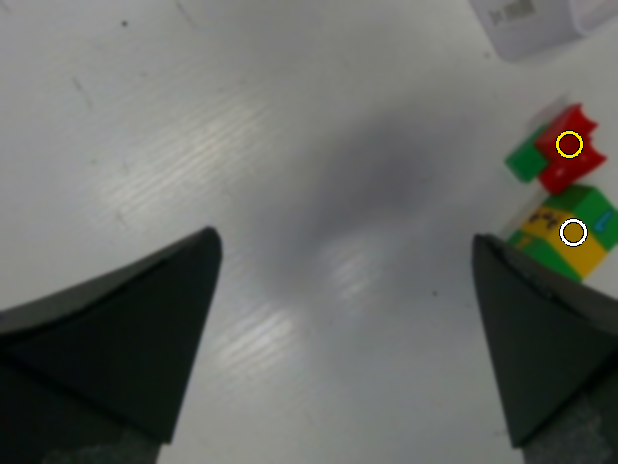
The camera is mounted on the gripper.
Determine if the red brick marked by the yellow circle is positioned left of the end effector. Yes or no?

No

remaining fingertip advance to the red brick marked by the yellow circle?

0.091m

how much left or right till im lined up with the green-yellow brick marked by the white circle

0.114m to the right

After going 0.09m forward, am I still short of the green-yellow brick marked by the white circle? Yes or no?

No

